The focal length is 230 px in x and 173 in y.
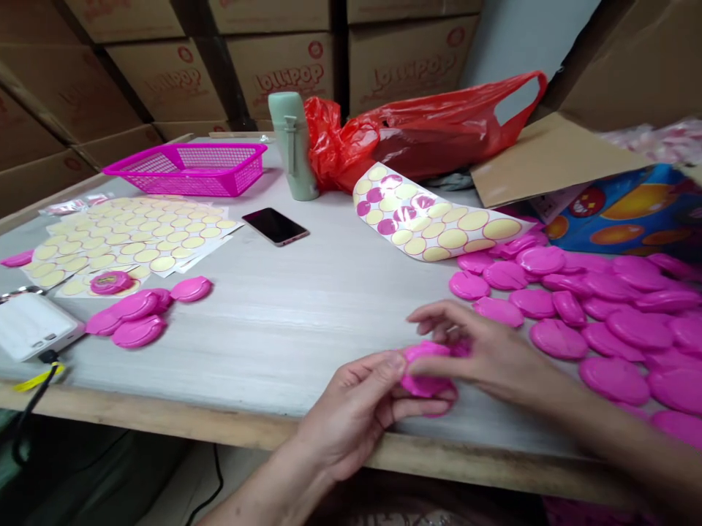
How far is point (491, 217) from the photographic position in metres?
0.32

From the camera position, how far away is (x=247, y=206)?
1.740 feet

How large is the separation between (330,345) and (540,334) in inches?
10.08

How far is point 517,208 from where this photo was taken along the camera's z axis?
491 millimetres

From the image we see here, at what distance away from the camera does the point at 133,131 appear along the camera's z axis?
112.6cm

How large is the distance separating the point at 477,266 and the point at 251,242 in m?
0.40

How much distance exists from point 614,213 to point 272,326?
520 millimetres

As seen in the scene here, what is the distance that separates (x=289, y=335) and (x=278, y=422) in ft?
0.37

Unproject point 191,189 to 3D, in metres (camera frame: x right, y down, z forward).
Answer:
(-0.411, -0.252, 0.567)

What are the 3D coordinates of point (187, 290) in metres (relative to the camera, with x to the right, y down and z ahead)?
(-0.247, 0.054, 0.330)

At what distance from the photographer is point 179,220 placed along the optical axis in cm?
46.9

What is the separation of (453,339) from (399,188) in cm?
35.6

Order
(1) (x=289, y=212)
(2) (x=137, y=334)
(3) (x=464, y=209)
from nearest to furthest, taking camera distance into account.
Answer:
(2) (x=137, y=334)
(3) (x=464, y=209)
(1) (x=289, y=212)

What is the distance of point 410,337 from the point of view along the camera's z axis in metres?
0.30

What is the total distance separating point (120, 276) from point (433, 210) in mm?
545

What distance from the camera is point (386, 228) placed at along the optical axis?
0.45m

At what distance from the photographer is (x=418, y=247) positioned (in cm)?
39.2

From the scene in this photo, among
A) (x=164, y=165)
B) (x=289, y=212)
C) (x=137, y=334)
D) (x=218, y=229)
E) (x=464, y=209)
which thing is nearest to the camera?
(x=137, y=334)

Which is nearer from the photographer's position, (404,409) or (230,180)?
(404,409)

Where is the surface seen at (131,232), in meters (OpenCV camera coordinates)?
(-0.444, -0.082, 0.434)

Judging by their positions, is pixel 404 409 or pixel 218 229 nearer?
pixel 404 409

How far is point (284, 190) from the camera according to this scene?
598 mm

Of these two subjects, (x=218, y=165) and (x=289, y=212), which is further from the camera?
(x=218, y=165)
